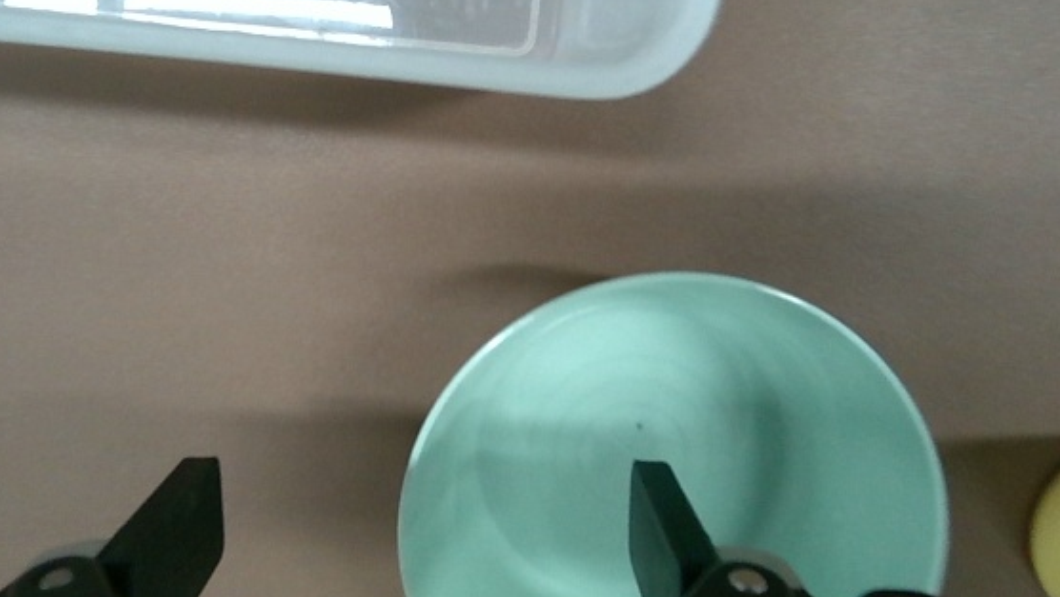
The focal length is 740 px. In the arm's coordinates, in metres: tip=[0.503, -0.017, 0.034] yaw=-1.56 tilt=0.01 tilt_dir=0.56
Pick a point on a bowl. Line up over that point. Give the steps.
Bowl: at (675, 393)
Going straight down, the gripper lands at: (426, 499)
Gap right in the picture ~ 0.065 m
Gap up in the picture ~ 0.014 m
Picture right, in the arm's axes = (cos(yaw), sin(yaw)) = (cos(-1.56), sin(-1.56)) = (0.011, -1.000)
Picture up, in the arm's axes = (-sin(yaw), cos(yaw)) = (1.000, 0.011)
Move = gap right * picture right + gap up * picture up = 0.065 * (0.011, -1.000) + 0.014 * (1.000, 0.011) = (0.015, -0.065) m
Goal = tip + move = (0.503, -0.017) + (0.015, -0.065) = (0.518, -0.082) m
Distance to move = sqrt(0.015**2 + (-0.065)**2) = 0.067 m
Lined up to begin with (within 0.02 m)? 0.067 >= 0.02, so no
